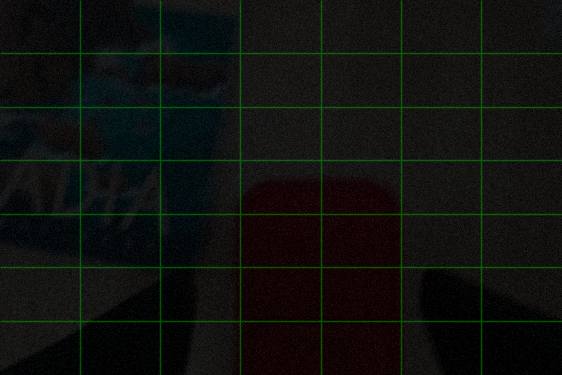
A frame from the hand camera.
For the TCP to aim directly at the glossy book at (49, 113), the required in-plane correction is 10.5 cm left and 2.8 cm up.
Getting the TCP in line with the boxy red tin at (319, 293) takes 0.3 cm right and 0.9 cm down.
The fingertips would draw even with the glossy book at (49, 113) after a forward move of 9.5 cm.
